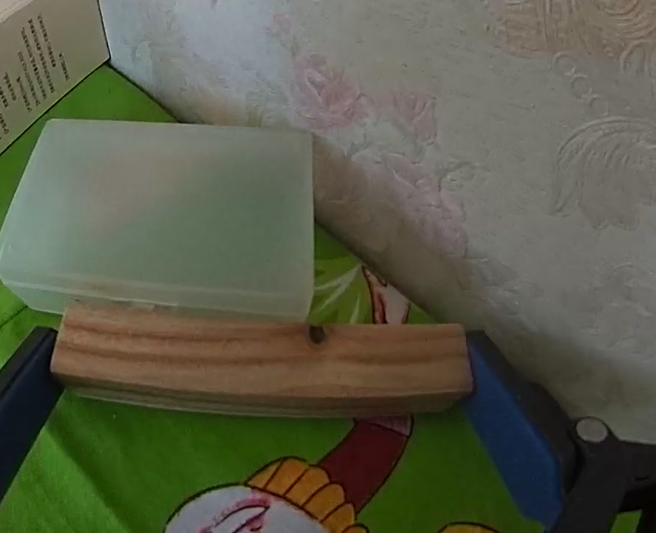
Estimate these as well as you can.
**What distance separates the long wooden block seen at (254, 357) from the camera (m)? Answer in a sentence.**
From where the picture was taken, the long wooden block seen at (254, 357) is about 0.101m away.

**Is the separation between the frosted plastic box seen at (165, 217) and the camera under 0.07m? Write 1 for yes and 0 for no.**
0

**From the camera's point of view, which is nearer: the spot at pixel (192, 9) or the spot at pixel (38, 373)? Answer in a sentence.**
Comparing how far the spot at pixel (192, 9) and the spot at pixel (38, 373) are from the camera, the nearer is the spot at pixel (38, 373).

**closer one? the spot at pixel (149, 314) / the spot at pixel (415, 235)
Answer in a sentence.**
Comparing the spot at pixel (149, 314) and the spot at pixel (415, 235), the smaller distance from the camera belongs to the spot at pixel (149, 314).

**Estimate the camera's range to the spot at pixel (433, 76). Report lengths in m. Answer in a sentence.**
From where the picture was taken, the spot at pixel (433, 76) is about 0.087m away.

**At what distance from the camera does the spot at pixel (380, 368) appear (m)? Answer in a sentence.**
The z-distance from the camera to the spot at pixel (380, 368) is 0.105m.

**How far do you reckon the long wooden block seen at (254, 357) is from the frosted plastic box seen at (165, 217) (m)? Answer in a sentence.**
The distance of the long wooden block seen at (254, 357) from the frosted plastic box seen at (165, 217) is about 0.041m.

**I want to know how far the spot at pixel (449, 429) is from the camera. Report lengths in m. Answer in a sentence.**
The spot at pixel (449, 429) lies at roughly 0.116m from the camera.

